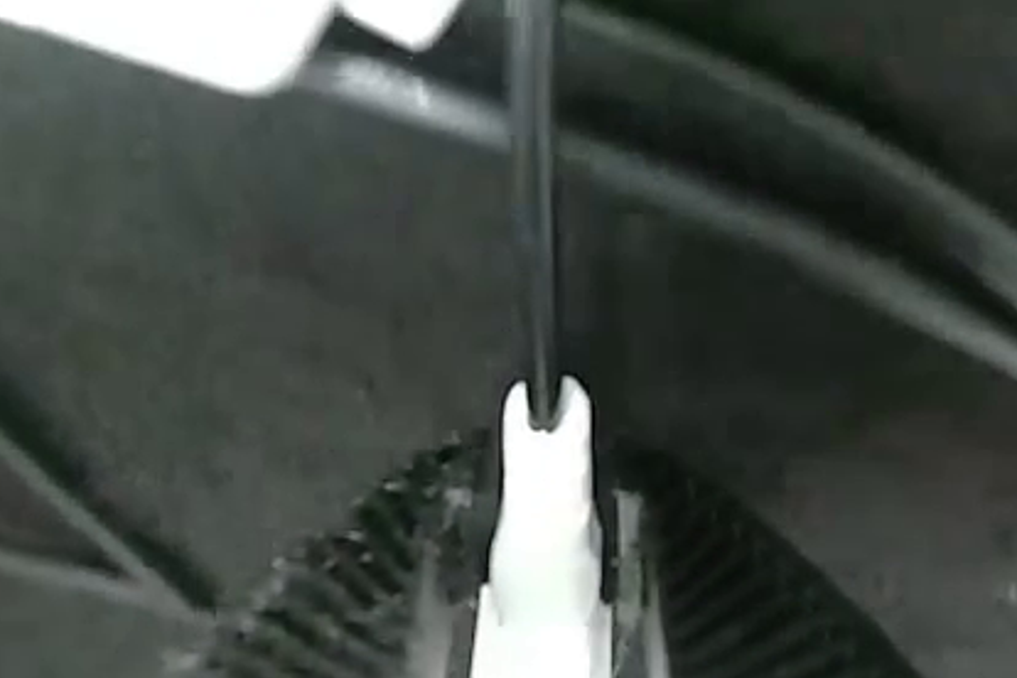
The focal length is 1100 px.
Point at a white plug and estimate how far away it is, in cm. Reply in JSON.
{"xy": [544, 620], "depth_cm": 12.2}
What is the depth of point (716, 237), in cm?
10.8
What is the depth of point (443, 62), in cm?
9.6
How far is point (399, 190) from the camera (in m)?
0.107
